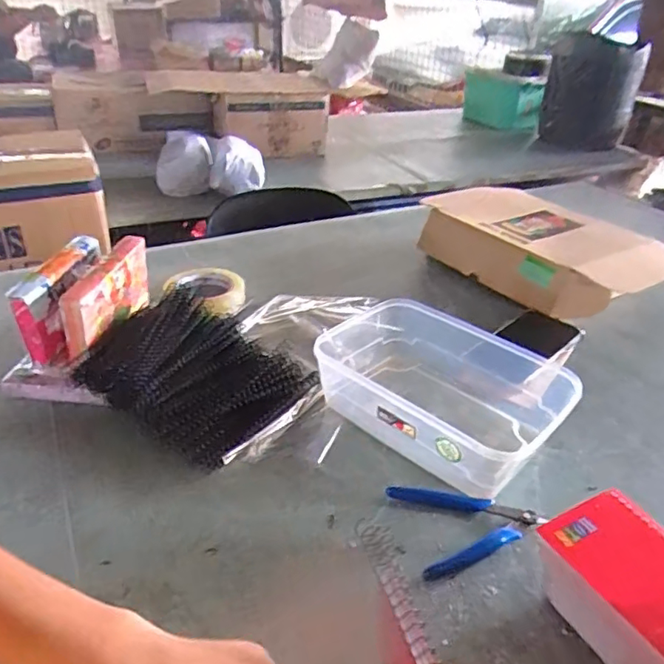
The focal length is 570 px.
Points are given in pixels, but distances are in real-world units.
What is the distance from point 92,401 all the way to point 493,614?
0.434m

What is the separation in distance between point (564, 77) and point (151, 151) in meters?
1.701

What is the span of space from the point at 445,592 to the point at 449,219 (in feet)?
2.031

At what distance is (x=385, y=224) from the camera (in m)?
1.066

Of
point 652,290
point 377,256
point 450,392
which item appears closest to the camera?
point 450,392

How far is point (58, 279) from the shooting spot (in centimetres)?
61.2

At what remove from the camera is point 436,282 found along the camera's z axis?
917mm

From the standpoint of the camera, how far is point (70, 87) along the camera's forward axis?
2.042 m

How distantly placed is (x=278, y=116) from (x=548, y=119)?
128.9cm

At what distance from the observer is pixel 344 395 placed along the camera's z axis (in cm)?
59.2

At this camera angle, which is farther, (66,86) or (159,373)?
(66,86)

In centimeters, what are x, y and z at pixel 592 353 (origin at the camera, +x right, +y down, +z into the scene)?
(32.8, 2.7, 71.6)

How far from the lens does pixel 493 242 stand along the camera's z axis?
2.796 feet

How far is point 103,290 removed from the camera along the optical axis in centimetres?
59.2

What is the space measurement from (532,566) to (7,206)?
3.858 ft

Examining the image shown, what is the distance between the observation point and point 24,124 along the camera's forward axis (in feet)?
5.789

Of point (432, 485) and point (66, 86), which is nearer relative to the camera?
point (432, 485)

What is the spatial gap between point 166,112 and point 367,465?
183.1cm

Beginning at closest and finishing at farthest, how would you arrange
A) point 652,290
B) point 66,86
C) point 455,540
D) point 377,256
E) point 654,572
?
point 654,572 < point 455,540 < point 652,290 < point 377,256 < point 66,86

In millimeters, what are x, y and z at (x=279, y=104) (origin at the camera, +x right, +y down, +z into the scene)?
(-162, -707, 1770)

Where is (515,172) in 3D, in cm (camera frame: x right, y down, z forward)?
(66.6, -57.8, 206.4)

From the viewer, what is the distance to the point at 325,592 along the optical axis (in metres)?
0.420

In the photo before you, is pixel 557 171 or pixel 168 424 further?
pixel 557 171
